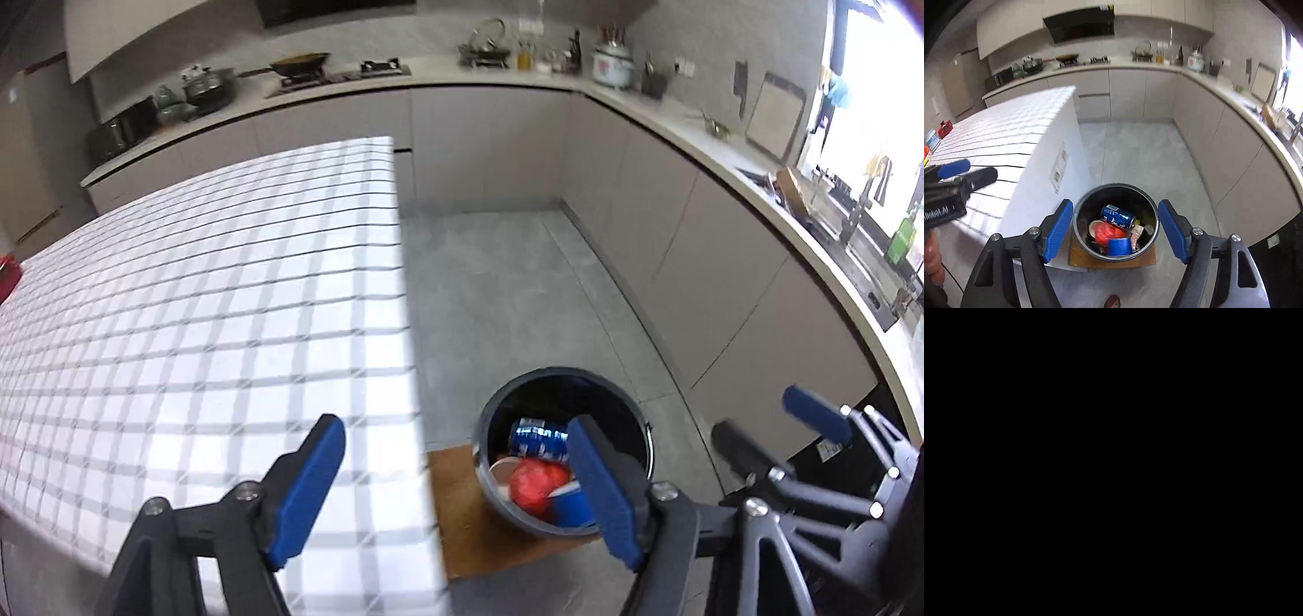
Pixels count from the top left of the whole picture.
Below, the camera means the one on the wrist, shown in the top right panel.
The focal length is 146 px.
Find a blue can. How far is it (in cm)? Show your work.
Location: (1117, 214)
Edge pixels: (1101, 210), (1134, 223)
Apparent size = √((1134 - 1101)² + (223 - 210)²) = 35 px
True size ≈ 11.8 cm
Depth = focal length × true size / apparent size = 146 × 11.8 / 35 = 49.2 cm
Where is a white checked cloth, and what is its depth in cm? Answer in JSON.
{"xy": [1007, 132], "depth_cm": 34.1}
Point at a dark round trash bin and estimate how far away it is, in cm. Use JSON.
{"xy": [1116, 186], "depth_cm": 44.1}
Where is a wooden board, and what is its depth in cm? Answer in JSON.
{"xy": [1146, 258], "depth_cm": 48.9}
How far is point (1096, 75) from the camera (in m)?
1.459
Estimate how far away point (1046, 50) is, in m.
1.539
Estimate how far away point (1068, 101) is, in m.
0.512
